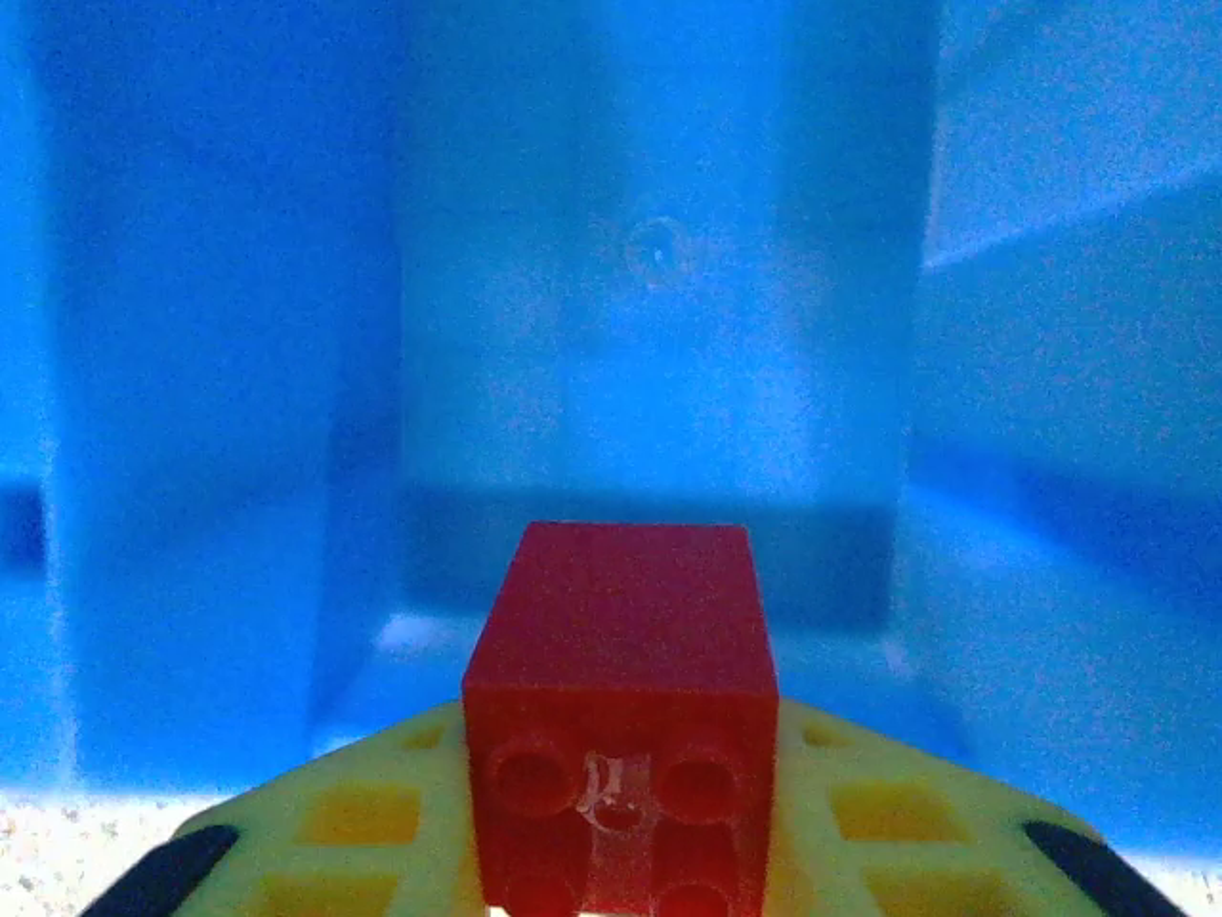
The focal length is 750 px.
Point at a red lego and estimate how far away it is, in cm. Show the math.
Location: (621, 677)
Edges: (466, 720), (776, 720)
Apparent size = 776 - 466 = 310 px
Real size ≈ 3.0 cm
Distance from the camera = focal length · real size / apparent size = 750 · 3.0 / 310 = 7.3 cm
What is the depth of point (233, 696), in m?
0.115
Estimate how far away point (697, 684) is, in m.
0.072
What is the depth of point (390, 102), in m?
0.167
